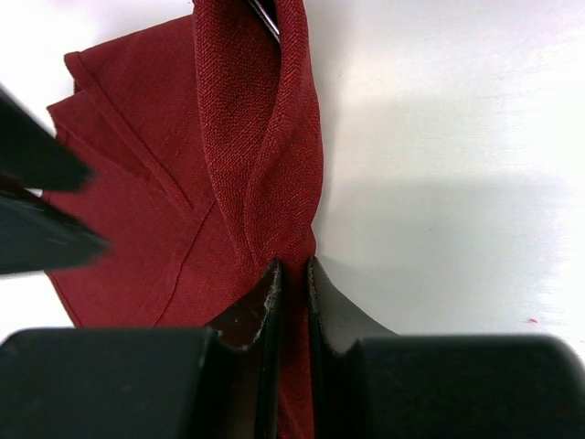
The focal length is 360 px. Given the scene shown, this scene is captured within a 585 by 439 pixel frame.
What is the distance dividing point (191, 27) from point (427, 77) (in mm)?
119

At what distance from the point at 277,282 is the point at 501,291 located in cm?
7.5

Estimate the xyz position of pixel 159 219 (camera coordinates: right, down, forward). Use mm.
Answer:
(-83, -1, 215)

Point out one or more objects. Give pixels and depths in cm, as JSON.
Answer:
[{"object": "napkin", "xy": [183, 183], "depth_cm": 20.0}]

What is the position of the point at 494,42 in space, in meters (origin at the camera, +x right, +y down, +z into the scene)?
(0.062, -0.056, 0.111)

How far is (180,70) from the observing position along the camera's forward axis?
0.601 ft

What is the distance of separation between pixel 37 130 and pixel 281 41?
10.4cm

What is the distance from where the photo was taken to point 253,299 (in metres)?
0.104

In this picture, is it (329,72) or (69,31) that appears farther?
(69,31)

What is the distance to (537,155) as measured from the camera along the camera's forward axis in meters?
0.109

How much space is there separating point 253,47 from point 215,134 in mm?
36

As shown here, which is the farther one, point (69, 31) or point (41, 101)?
point (41, 101)

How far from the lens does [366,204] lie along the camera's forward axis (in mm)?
142

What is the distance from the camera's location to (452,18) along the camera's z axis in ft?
0.385

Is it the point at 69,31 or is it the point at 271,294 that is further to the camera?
the point at 69,31

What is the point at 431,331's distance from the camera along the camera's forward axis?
132mm

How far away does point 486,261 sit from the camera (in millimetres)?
120

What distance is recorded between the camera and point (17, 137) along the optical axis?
0.461ft
